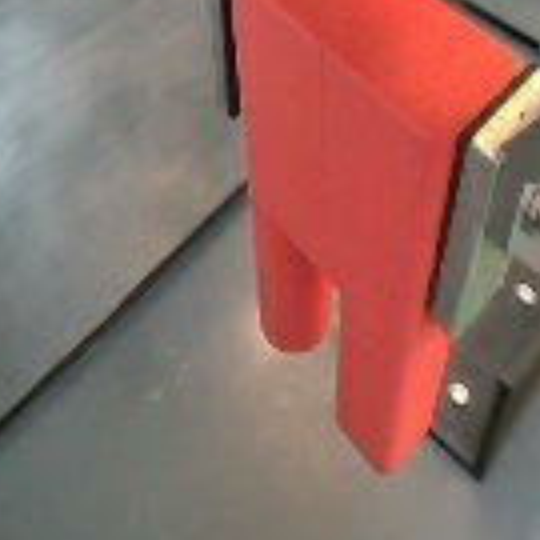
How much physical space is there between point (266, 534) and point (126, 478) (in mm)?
85

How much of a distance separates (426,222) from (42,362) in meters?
0.322

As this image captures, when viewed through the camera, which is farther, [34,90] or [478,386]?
[34,90]

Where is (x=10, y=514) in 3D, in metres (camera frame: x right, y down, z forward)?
(-0.145, 0.103, 0.355)

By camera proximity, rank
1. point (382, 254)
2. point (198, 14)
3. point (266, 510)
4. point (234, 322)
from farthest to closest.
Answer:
point (198, 14) → point (234, 322) → point (266, 510) → point (382, 254)

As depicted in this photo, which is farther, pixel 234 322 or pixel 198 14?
pixel 198 14

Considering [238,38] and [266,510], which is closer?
[238,38]

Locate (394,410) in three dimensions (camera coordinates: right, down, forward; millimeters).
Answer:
(33, 28, 162)

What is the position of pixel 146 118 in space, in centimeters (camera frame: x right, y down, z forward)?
(-8.3, -7.6, 43.0)

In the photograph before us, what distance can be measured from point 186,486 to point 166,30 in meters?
0.234

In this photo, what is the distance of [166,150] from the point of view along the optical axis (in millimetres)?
435

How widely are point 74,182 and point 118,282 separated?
54mm

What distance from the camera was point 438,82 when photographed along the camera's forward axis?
11.3cm

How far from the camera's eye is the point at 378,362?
0.157 m

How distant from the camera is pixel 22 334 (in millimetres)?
385

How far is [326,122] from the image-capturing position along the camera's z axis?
0.130 m

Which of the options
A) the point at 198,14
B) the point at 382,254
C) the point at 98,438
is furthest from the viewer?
the point at 198,14

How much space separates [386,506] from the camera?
34.1cm

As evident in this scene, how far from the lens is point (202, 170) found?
0.445 metres

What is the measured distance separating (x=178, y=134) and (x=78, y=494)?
190 millimetres

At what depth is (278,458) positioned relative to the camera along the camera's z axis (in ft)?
1.182

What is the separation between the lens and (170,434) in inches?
14.71

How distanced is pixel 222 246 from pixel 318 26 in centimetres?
32.5
